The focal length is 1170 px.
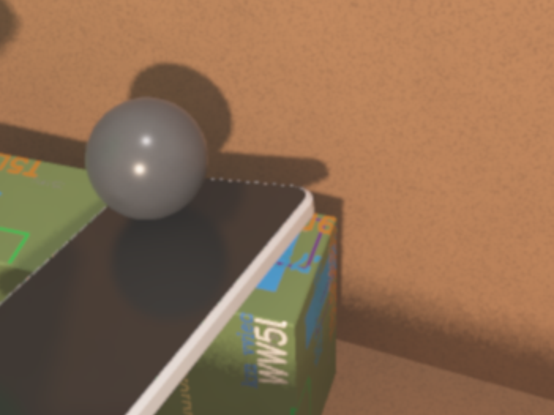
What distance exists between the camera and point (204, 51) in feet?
1.431

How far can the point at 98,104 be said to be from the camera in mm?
478

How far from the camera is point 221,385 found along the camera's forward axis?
1.440 ft

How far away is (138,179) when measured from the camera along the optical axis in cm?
39.1

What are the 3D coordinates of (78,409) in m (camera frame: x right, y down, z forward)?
(-0.055, 0.056, 0.326)

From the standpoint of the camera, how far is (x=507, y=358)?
48.6cm

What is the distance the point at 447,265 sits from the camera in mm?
463

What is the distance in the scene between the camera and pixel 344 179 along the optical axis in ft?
1.485

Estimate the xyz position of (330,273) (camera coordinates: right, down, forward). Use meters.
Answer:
(0.021, 0.025, 0.450)

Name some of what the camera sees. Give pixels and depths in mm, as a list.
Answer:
- ball (145, 158): 390 mm
- phone (93, 340): 355 mm

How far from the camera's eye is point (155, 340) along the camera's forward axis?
13.78 inches
